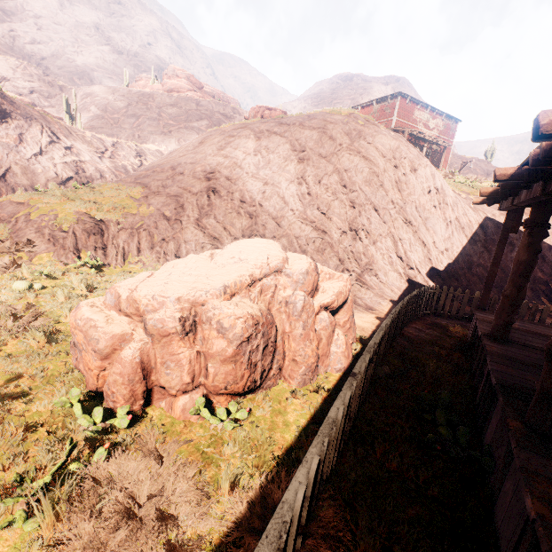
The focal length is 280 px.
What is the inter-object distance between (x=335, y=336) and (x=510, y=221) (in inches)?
203

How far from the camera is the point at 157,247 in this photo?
35.5ft

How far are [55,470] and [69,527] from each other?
647 mm

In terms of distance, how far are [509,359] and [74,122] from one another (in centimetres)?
4747

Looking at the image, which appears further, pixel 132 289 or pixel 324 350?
pixel 324 350

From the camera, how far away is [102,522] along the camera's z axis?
2308 millimetres

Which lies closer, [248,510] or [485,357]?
[248,510]

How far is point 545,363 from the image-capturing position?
109 inches

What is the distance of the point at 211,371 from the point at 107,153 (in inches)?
1405

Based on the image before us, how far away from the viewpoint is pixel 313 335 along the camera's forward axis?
4717mm

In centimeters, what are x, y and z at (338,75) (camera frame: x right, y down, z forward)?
(1578, -5050, 7182)

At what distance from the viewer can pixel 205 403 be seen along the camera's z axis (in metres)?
3.79

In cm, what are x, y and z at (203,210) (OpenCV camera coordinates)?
(-305, -275, 1200)

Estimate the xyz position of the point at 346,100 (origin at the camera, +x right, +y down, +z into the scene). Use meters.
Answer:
(15.86, -39.41, 63.95)

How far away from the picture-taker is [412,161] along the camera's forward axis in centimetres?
1291

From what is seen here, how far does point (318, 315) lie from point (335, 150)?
34.9 ft

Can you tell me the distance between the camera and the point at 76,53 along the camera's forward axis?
67.0 metres

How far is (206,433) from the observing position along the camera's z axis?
347 cm

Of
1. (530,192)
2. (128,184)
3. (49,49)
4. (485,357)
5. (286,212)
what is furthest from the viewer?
(49,49)

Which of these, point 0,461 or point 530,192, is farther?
point 530,192

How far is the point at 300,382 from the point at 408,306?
448 cm

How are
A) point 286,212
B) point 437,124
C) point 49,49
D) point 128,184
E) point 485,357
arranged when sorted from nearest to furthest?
point 485,357, point 286,212, point 128,184, point 437,124, point 49,49

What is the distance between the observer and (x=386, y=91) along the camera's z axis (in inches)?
2646
